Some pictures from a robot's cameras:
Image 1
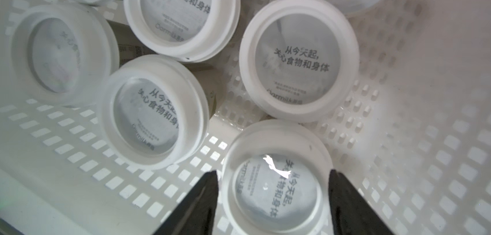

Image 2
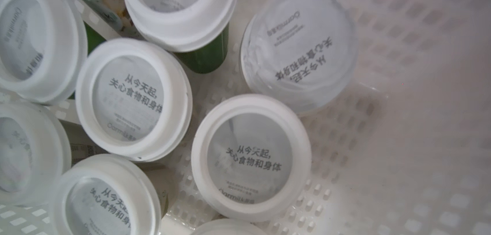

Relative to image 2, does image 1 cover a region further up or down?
down

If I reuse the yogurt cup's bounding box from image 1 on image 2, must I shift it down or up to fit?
down

